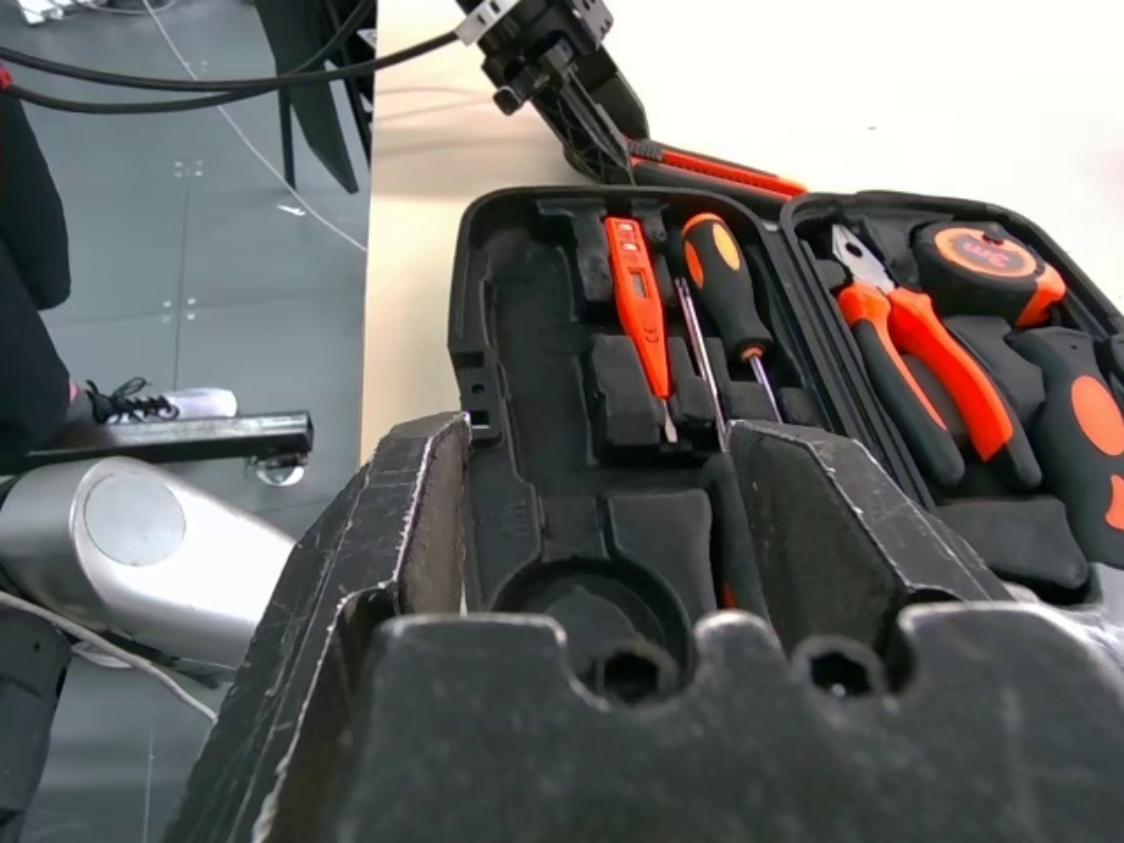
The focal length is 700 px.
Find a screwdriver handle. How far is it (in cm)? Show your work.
Pixel: (715, 262)
Endpoints: (699, 297), (750, 275)
Apparent size = √((750 − 699)² + (297 − 275)²) = 56 px
Physical size ≈ 2.4 cm
Depth = focal length × physical size / apparent size = 700 × 2.4 / 56 = 30.0 cm
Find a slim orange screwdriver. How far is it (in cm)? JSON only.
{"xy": [634, 276], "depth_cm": 29.6}
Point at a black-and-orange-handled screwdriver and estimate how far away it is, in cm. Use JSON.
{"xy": [1079, 425], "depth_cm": 25.8}
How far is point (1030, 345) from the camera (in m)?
0.288
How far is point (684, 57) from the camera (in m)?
0.492
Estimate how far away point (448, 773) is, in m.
0.052
